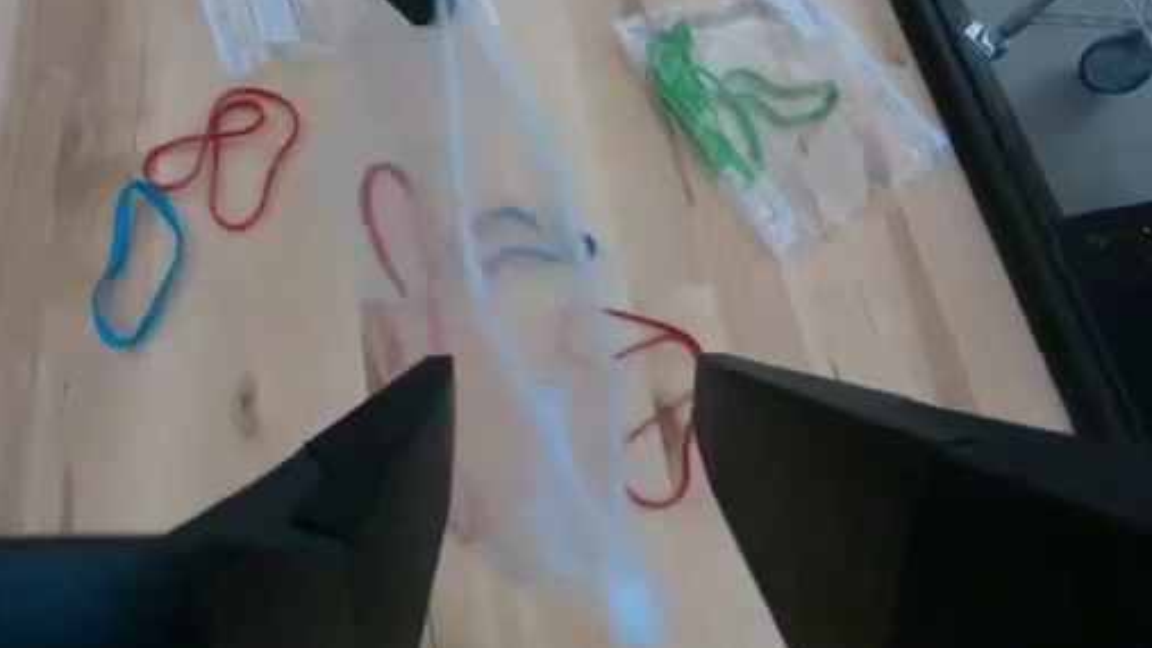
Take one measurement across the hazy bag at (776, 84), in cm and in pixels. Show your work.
True size ≈ 15.2 cm
Edges: (717, 1), (863, 204)
Size in pixels = √((863 - 717)² + (204 - 1)²) = 250 px
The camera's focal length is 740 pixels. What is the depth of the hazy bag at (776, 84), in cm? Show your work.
Depth = focal length × true size / size in pixels = 740 × 15.2 / 250 = 45.0 cm
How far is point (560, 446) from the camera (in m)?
0.329
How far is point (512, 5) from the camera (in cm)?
42.8
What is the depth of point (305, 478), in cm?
6.6
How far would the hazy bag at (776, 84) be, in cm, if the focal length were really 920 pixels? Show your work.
Depth = focal length × true size / size in pixels = 920 × 15.2 / 250 = 55.9 cm
